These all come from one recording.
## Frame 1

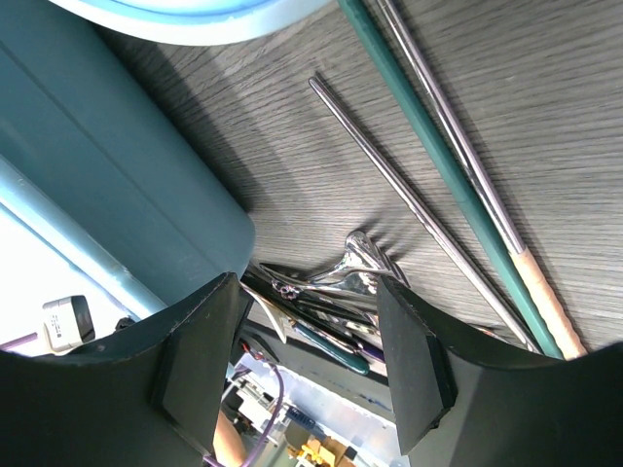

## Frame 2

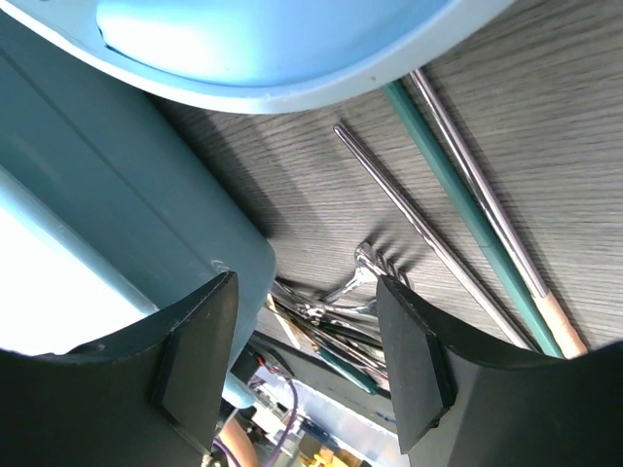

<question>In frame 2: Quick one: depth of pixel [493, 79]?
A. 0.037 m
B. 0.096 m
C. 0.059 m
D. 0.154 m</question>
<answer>B.</answer>
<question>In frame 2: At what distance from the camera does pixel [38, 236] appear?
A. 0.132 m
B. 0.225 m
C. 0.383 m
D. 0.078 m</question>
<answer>A.</answer>
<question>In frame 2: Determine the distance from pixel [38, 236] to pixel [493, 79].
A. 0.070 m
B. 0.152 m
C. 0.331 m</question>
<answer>B.</answer>
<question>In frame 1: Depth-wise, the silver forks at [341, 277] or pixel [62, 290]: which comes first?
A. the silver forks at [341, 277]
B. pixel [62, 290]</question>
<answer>A.</answer>
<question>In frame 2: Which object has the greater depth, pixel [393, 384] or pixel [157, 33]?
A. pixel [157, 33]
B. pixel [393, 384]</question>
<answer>B.</answer>
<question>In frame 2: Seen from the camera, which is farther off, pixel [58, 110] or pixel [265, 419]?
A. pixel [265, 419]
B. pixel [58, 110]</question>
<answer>A.</answer>
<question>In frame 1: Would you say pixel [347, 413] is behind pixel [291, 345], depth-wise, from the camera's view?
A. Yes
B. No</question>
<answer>A.</answer>
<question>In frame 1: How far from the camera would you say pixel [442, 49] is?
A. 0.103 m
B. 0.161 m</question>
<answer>A.</answer>
